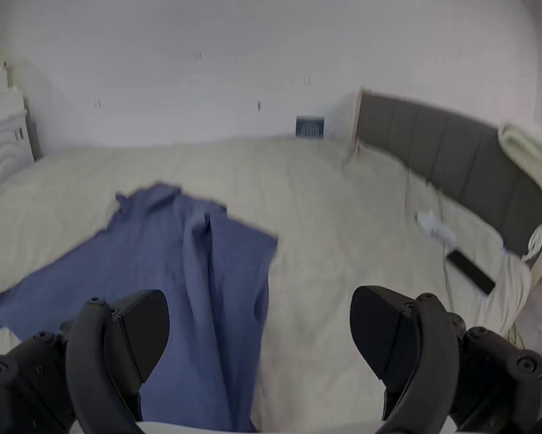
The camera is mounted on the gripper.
Q: Estimate the distance between the camera and the spot at 380,317.
A: around 7.0 centimetres
Q: distance from camera to the spot at 401,260?
A: around 41.3 centimetres
Q: Of the two, the spot at 324,232 and the spot at 222,60, which is closest to the camera?
A: the spot at 324,232
Q: Give me the range from the camera to the spot at 156,28.
A: around 72.9 centimetres
